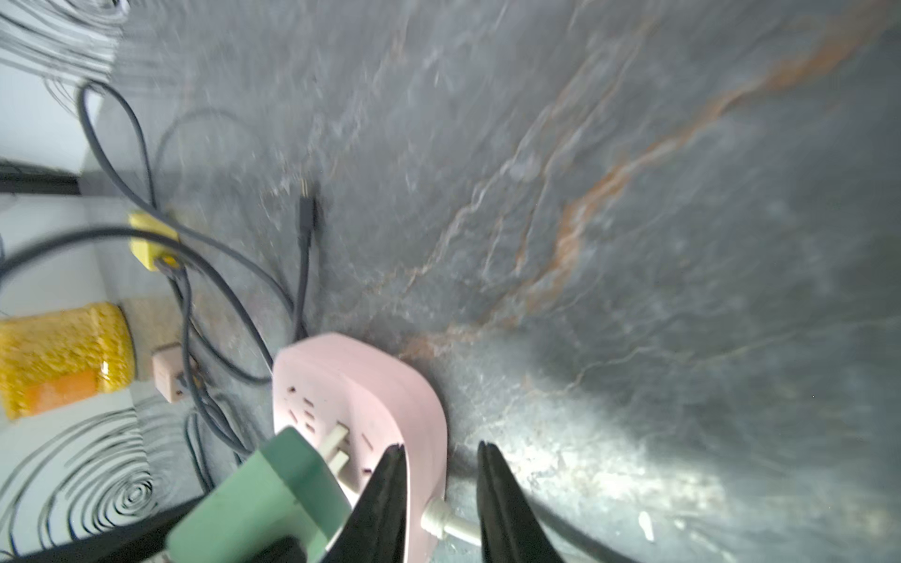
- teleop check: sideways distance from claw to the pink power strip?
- 4.4cm to the left
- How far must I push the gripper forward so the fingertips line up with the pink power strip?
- 3.7cm
